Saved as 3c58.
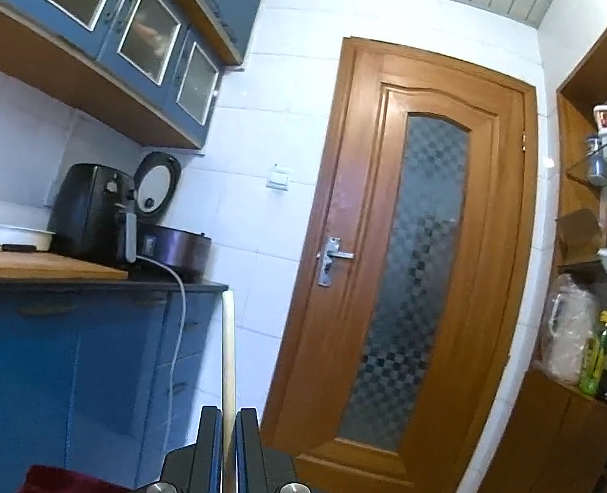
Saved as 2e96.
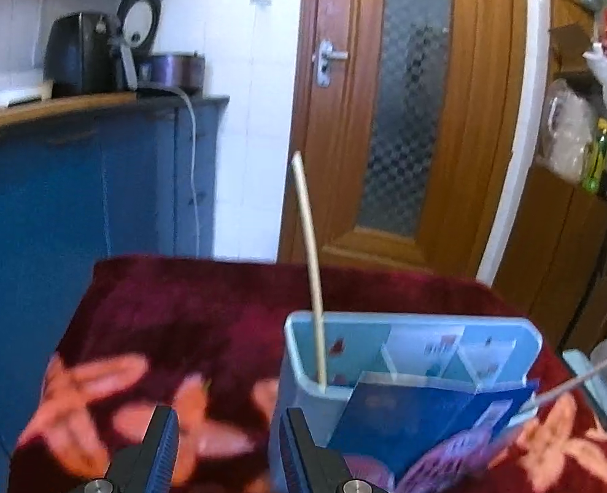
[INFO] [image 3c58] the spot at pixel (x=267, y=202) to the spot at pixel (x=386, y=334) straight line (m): 0.67
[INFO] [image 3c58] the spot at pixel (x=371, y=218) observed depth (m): 1.38
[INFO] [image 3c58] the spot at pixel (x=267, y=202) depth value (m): 1.46
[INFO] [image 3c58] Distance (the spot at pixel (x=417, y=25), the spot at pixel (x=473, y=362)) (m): 1.43
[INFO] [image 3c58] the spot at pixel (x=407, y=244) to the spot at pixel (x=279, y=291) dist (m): 0.51
